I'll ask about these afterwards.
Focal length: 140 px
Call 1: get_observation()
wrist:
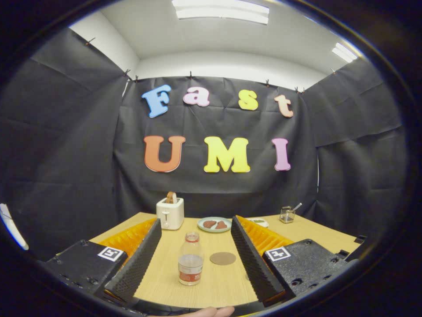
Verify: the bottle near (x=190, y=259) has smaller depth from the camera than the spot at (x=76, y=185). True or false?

True.

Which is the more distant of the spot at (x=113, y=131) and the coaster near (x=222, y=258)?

The spot at (x=113, y=131).

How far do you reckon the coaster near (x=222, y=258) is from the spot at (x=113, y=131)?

1186 millimeters.

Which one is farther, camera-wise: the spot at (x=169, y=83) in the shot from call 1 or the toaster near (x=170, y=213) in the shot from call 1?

The spot at (x=169, y=83) in the shot from call 1.

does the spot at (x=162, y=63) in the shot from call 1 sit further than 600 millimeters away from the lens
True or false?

True.

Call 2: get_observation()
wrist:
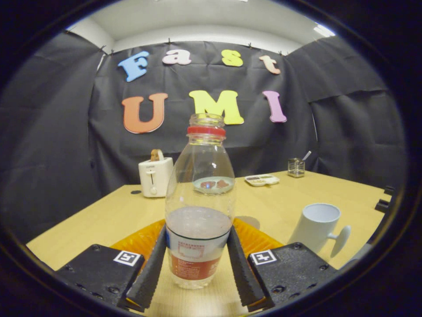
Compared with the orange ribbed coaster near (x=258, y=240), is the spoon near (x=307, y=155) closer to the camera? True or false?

False.

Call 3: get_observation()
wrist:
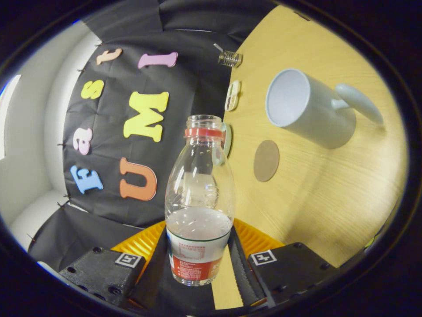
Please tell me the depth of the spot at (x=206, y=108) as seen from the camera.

784 millimeters.

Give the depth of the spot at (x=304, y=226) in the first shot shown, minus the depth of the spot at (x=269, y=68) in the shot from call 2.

-399 millimeters.

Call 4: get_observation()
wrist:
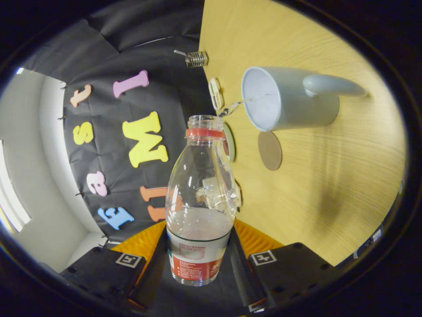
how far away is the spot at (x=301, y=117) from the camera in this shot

112 millimeters.

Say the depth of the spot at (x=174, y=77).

750 millimeters.

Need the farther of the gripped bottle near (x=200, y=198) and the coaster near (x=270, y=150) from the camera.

The coaster.

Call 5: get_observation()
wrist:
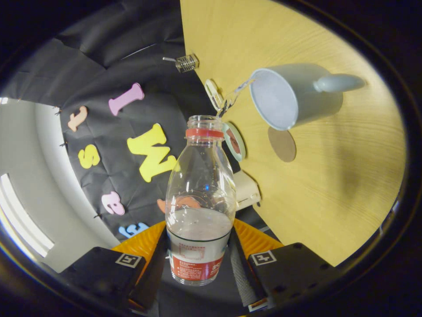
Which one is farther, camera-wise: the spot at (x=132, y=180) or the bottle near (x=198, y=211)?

The spot at (x=132, y=180).

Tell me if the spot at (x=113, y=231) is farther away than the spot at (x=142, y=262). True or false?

True.

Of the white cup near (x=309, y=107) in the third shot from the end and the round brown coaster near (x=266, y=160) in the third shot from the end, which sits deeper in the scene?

The round brown coaster.

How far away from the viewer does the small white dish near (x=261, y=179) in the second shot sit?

650 millimeters.

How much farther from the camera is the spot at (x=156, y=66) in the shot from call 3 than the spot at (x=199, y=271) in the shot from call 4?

625 millimeters.

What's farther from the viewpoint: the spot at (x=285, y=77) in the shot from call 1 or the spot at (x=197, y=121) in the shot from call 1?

The spot at (x=285, y=77) in the shot from call 1.

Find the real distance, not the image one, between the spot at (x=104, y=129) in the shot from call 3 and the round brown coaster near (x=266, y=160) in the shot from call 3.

1018 millimeters.

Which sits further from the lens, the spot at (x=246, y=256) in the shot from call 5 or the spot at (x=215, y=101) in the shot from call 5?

The spot at (x=215, y=101) in the shot from call 5.

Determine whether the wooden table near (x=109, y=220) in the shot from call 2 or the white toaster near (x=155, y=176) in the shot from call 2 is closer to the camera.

The wooden table.

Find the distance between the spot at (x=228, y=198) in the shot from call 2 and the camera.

107 millimeters.

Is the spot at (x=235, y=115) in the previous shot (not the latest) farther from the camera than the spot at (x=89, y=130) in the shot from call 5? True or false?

False.

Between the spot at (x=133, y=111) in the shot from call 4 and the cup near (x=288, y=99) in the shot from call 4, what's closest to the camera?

The cup near (x=288, y=99) in the shot from call 4.

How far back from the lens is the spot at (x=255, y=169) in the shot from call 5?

578 millimeters.

